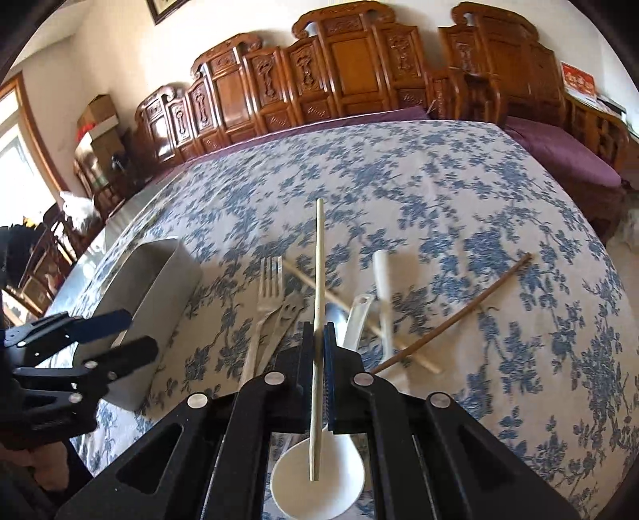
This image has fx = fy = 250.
Taking depth into account, what's the distance between the spot at pixel 391,213 and the spot at pixel 124,265? The spot at pixel 391,213 and the spot at pixel 124,265 are 14.2in apart.
Camera distance of the spot at pixel 124,265? The camera is separated from the spot at pixel 124,265 by 10.5in.
What's the distance from my viewpoint to the spot at pixel 313,103? The distance from the camera to the spot at pixel 313,103 is 40.7in.
Between the spot at pixel 390,86 and the spot at pixel 139,265, which is at greater depth? When the spot at pixel 390,86 and the spot at pixel 139,265 are compared by camera distance, the farther is the spot at pixel 390,86.
I want to know how far the spot at pixel 391,213 is from the camera. The range from the camera to the spot at pixel 391,213 is 10.5in.
Can you measure the spot at pixel 468,125 to the spot at pixel 228,102? The segment joining the spot at pixel 468,125 and the spot at pixel 228,102 has a length of 50.6in.
